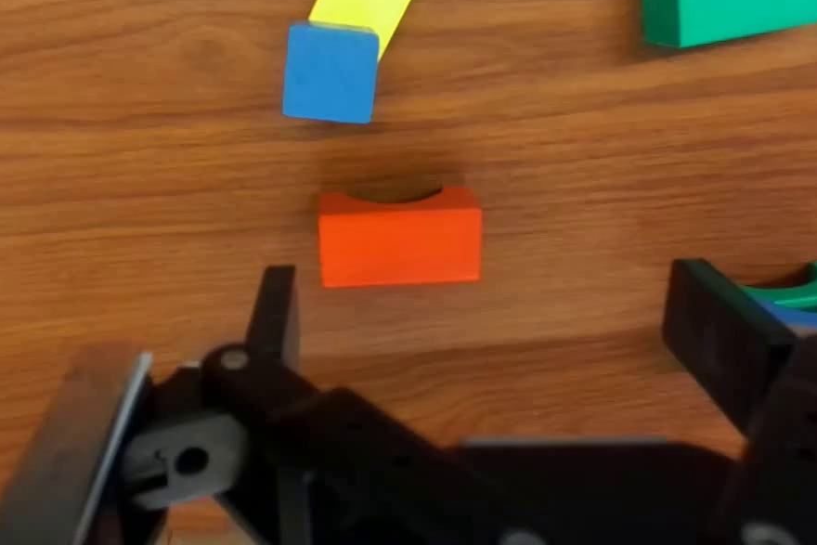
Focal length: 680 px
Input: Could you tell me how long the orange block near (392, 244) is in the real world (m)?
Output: Approximately 0.057 meters.
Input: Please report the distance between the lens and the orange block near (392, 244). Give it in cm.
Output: Approximately 23.9 centimeters.
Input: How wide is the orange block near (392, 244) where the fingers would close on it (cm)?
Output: Approximately 2.9 centimeters.
